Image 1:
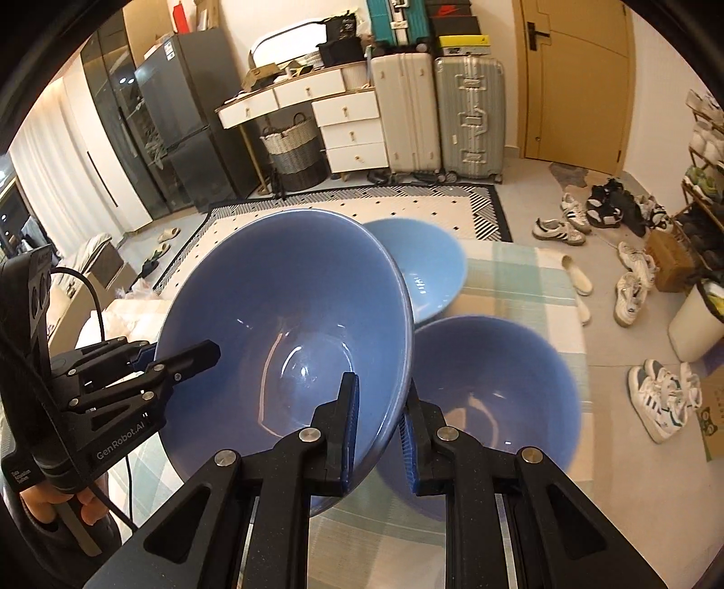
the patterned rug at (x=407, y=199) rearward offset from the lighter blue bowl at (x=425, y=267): 1.08m
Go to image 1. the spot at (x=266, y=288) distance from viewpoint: 0.19m
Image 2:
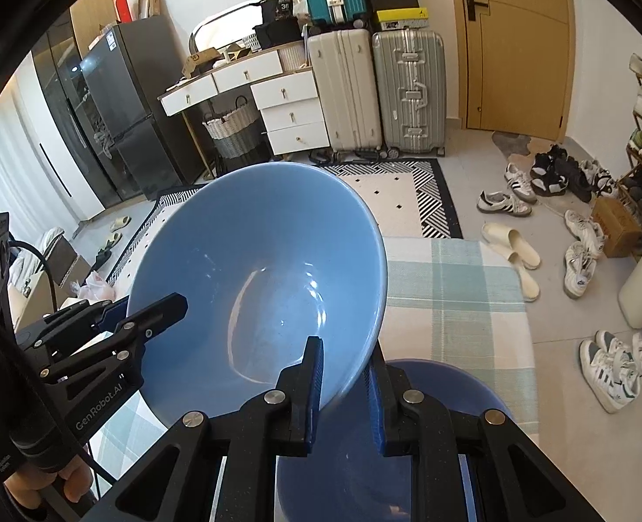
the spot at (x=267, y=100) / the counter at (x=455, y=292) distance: 1.48m
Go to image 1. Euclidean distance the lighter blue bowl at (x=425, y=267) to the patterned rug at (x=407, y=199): 1.23m
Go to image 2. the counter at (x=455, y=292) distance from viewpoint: 0.32m
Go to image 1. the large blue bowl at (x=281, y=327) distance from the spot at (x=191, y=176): 2.18m
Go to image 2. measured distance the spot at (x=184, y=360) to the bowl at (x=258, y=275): 0.09m
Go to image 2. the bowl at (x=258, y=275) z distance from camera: 0.21m
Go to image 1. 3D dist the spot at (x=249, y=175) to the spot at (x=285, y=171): 0.40m
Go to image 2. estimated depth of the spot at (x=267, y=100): 1.33m
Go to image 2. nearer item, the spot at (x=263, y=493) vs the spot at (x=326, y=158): the spot at (x=263, y=493)
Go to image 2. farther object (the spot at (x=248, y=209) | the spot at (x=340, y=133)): the spot at (x=340, y=133)
